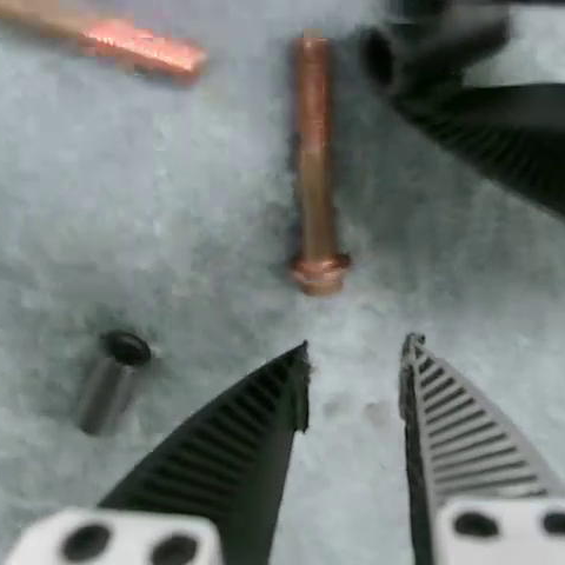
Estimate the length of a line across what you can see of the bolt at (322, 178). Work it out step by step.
True span ≈ 7.7 cm
Edges: (319, 295), (326, 39)
Span in pixels = √((326 - 319)² + (295 - 39)²) = 256 px
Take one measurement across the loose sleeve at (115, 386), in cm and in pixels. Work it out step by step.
True span ≈ 1.7 cm
Edges: (90, 373), (132, 395)
Span in pixels = √((132 - 90)² + (395 - 373)²) = 47 px
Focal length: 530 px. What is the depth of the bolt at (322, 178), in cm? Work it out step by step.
Depth = focal length · true span / span in pixels = 530 · 7.7 / 256 = 15.9 cm
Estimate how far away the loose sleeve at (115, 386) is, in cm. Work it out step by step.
Depth = focal length · true span / span in pixels = 530 · 1.7 / 47 = 19.2 cm
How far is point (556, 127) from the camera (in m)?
0.113
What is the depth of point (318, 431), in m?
0.217
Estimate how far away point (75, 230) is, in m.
0.168
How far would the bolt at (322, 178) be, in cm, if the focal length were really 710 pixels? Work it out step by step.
Depth = focal length · true span / span in pixels = 710 · 7.7 / 256 = 21.4 cm
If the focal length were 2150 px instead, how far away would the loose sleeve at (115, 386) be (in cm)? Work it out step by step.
Depth = focal length · true span / span in pixels = 2150 · 1.7 / 47 = 77.8 cm
